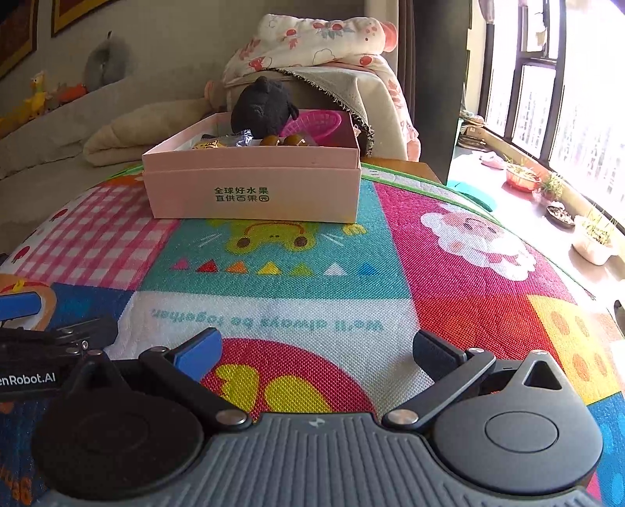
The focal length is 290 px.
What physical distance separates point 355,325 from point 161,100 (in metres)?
1.16

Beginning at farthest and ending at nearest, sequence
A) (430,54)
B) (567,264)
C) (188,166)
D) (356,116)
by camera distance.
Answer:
(567,264) → (430,54) → (356,116) → (188,166)

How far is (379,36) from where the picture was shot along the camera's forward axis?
15.09 inches

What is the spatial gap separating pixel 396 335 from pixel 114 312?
0.18 metres

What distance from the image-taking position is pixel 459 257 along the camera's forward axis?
215 mm

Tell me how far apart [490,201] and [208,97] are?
1.31 metres

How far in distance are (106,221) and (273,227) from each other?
0.20 metres

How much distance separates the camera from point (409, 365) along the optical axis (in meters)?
0.14

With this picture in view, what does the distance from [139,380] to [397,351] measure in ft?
0.41

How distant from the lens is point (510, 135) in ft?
7.63

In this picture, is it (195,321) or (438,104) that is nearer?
(195,321)

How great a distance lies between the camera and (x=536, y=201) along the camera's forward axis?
1640 millimetres

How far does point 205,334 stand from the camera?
0.12 metres

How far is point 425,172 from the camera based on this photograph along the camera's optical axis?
37.8 centimetres

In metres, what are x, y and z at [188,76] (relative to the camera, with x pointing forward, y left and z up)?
(0.845, 0.481, 0.700)

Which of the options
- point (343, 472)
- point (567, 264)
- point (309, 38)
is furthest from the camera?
point (567, 264)

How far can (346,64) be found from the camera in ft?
1.43

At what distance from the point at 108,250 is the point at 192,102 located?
2.045 ft

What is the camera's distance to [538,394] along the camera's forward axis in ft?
0.17

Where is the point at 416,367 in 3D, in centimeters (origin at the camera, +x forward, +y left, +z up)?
(14.0, -5.2, -5.5)

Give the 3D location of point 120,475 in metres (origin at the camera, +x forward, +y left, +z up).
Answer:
(0.032, 0.034, -0.037)

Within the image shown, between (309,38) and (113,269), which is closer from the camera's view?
(113,269)

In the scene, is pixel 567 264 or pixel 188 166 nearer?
pixel 188 166
